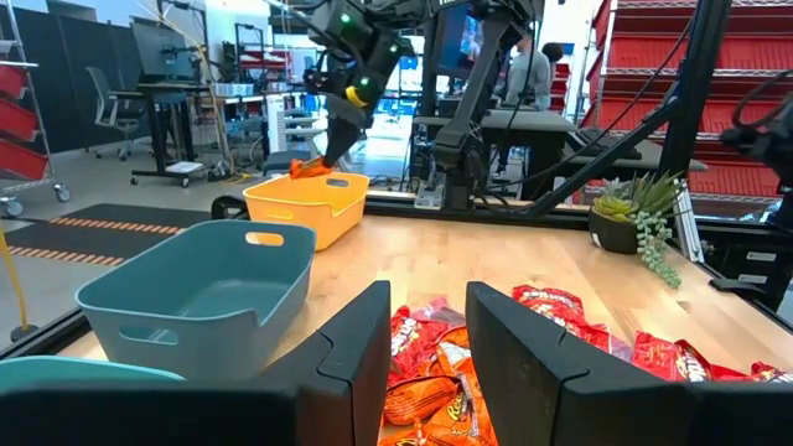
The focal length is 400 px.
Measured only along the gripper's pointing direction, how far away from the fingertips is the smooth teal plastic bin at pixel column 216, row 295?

30.5 centimetres

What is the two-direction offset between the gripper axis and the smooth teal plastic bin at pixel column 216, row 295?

Left: 22.1 centimetres / down: 17.3 centimetres

